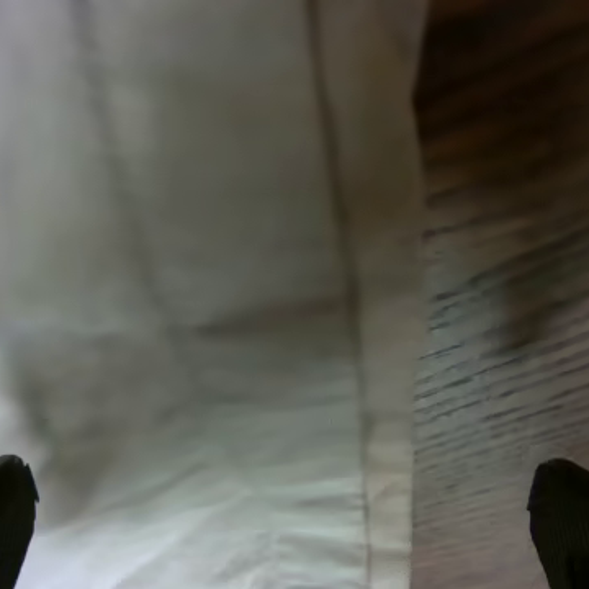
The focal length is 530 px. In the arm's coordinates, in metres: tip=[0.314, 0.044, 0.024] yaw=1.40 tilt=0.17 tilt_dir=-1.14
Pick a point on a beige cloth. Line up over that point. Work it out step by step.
Beige cloth: pixel (92, 188)
Going straight down, the gripper lands at: (302, 369)
Offset right in the picture: about -0.045 m
Offset up in the picture: about 0.041 m
Picture right, in the arm's axes = (cos(yaw), sin(yaw)) = (cos(1.40), sin(1.40)) = (0.170, 0.985)
Picture up, in the arm's axes = (-sin(yaw), cos(yaw)) = (-0.985, 0.170)
Move = offset right * picture right + offset up * picture up = -0.045 * (0.170, 0.985) + 0.041 * (-0.985, 0.170) = (-0.048, -0.037) m
Goal = tip + move = (0.314, 0.044) + (-0.048, -0.037) = (0.266, 0.007) m
Distance to move = sqrt((-0.048)^2 + (-0.037)^2) = 0.061 m
Lined up already (within 0.02 m)? 0.061 >= 0.02, so no
